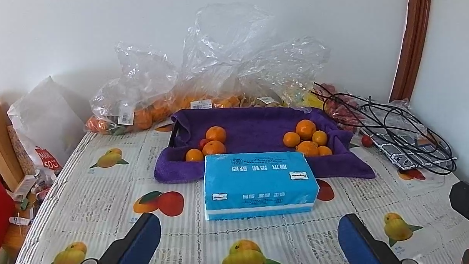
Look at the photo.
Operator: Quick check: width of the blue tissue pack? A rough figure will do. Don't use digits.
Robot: nine centimetres
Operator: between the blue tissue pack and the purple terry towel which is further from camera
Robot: the purple terry towel
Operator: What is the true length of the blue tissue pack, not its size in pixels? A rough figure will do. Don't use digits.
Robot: fifteen centimetres
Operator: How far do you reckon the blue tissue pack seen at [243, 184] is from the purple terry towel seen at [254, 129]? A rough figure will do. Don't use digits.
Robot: twenty-five centimetres
